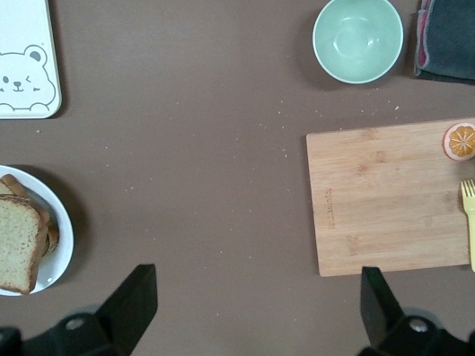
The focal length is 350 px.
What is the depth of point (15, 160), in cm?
56.7
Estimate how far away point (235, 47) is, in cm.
52.2
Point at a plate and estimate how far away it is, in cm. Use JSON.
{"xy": [54, 264], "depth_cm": 56.8}
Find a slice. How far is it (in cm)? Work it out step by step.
Position in the image: (20, 227)
Edges: (21, 199), (21, 292)
Size in the image = 292 - 199 = 93 px
Real size: about 14.4 cm
Distance = focal length * real size / size in the image = 350 * 14.4 / 93 = 54.2 cm
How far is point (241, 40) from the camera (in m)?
0.520
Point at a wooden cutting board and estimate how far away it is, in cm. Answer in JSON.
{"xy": [389, 213], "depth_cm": 54.7}
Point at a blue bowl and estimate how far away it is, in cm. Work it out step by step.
Position in the image: (357, 32)
Edges: (312, 37), (402, 37)
Size in the image = 402 - 312 = 90 px
Real size: about 11.9 cm
Distance = focal length * real size / size in the image = 350 * 11.9 / 90 = 46.3 cm
